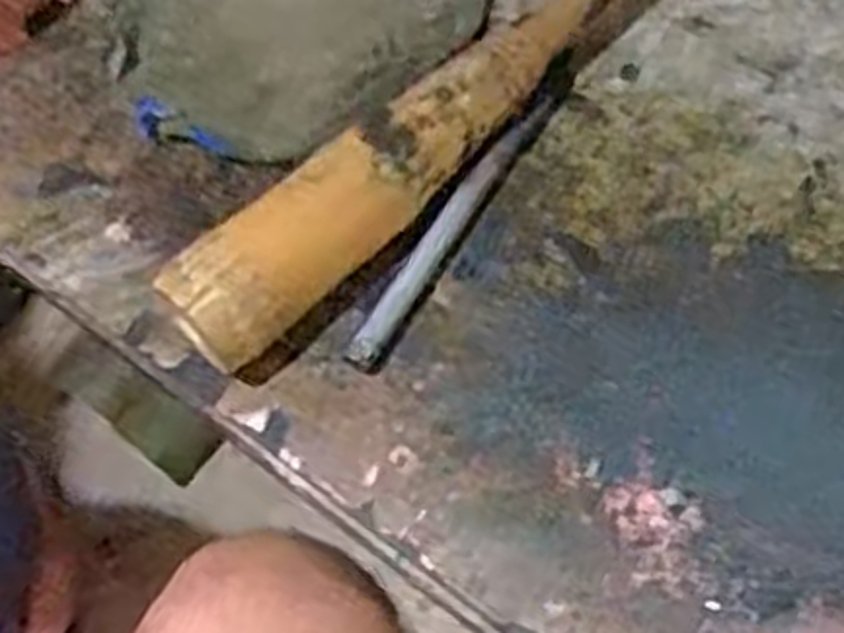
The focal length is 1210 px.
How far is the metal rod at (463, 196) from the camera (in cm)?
54.5
